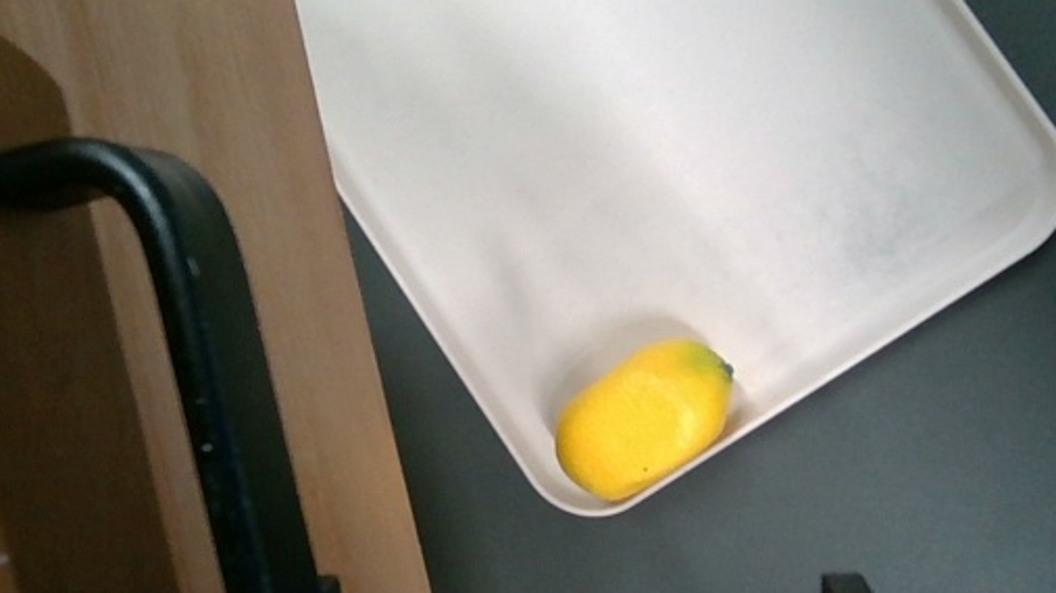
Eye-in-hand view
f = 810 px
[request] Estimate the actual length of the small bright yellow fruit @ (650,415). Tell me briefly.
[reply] My estimate is 8.1 centimetres.
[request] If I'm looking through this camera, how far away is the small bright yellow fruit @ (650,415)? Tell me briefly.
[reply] About 32.2 centimetres.
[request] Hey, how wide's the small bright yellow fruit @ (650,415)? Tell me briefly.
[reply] Approximately 4.7 centimetres.
